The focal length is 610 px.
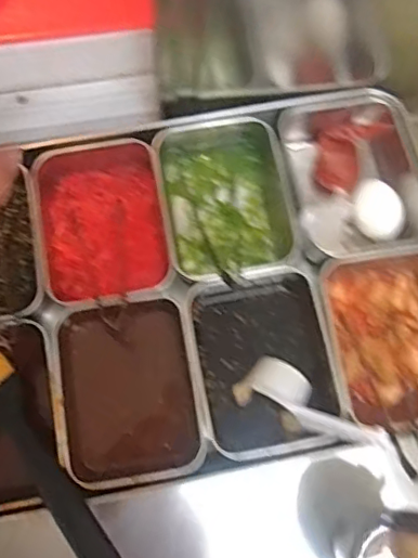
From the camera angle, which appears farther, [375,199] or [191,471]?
[375,199]

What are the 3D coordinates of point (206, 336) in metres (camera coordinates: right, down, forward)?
(-0.003, 0.049, 0.537)

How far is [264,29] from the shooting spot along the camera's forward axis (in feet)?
1.878

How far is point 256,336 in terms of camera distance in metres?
0.533

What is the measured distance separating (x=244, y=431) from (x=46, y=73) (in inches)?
13.65

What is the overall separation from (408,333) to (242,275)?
159 millimetres

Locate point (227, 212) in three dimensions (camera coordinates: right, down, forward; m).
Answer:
(0.017, -0.061, 0.559)

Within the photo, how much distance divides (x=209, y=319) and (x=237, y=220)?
0.095 m

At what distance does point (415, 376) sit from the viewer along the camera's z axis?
53.0cm

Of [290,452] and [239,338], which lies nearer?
[290,452]

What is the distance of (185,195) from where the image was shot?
557mm

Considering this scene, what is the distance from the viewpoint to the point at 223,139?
22.04 inches

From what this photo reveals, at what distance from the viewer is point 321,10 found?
585mm

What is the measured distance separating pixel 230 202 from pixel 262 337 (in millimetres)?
126

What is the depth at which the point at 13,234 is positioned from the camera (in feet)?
1.723

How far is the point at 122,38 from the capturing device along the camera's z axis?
0.499 m

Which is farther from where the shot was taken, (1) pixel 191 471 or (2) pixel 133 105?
(2) pixel 133 105

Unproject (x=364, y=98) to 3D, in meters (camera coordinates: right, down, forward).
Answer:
(0.134, -0.156, 0.523)

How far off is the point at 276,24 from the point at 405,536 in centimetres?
45.2

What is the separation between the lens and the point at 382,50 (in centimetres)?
53.4

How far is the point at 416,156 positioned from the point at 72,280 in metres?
0.315
